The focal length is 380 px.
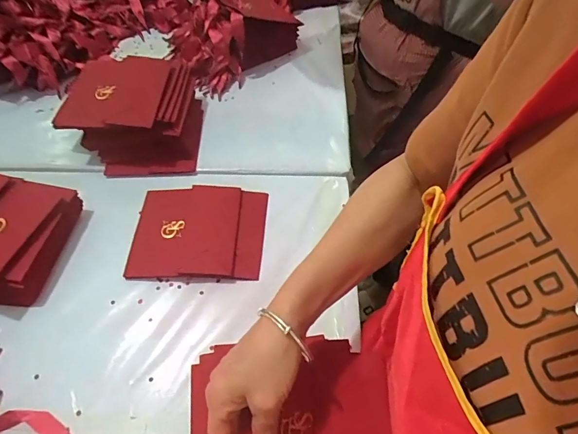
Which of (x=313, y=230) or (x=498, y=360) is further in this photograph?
(x=313, y=230)

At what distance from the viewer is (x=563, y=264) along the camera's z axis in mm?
144

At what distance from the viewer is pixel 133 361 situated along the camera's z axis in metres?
0.434

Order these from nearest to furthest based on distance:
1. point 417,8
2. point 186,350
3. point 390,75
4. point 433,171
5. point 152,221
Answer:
1. point 433,171
2. point 186,350
3. point 152,221
4. point 417,8
5. point 390,75

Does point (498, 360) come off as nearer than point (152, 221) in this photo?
Yes

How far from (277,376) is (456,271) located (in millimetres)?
162

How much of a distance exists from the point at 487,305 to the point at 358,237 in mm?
168

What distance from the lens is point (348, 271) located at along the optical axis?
322mm

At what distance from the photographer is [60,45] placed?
700mm

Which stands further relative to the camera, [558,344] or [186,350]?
[186,350]

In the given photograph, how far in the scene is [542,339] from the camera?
0.142m

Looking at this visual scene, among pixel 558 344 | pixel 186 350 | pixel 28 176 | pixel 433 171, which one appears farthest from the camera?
pixel 28 176

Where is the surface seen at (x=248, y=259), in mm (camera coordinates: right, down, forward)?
(-53, 56, 501)

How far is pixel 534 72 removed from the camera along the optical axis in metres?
0.189

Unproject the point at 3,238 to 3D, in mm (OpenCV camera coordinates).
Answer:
(-345, 26, 464)

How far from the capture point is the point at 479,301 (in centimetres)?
16.5

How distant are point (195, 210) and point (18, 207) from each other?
8.57 inches

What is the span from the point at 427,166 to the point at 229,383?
23.1cm

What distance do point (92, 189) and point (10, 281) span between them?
0.590ft

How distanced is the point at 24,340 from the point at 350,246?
0.400 m

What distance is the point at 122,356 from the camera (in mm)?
439

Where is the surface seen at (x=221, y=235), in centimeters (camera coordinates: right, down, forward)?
(-9.2, 2.5, 52.0)

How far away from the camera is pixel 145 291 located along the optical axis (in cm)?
48.0
